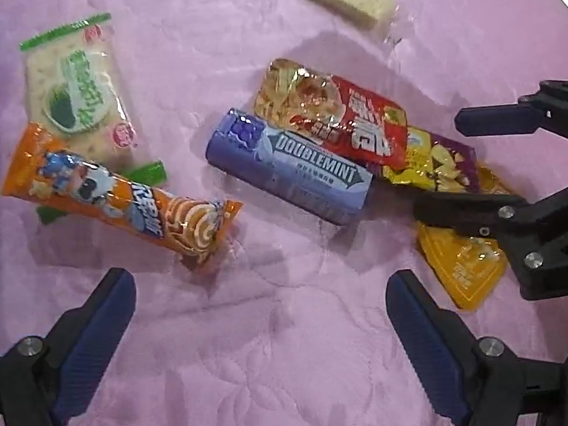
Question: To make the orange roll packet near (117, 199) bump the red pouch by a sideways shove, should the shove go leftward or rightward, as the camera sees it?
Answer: rightward

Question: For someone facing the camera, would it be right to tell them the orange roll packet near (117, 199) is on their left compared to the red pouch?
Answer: no

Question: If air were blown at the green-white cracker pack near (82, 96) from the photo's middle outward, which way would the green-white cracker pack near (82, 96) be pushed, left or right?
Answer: left

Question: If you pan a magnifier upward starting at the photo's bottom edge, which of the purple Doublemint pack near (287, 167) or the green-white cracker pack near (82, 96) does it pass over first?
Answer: the purple Doublemint pack

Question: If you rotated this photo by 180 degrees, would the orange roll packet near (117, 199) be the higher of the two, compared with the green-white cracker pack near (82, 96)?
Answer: yes

